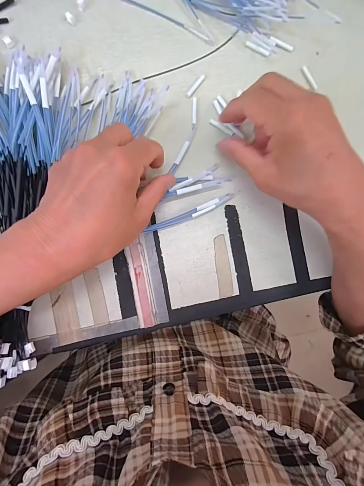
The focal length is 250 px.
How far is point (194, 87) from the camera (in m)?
0.248
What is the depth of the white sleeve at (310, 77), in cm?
26.1
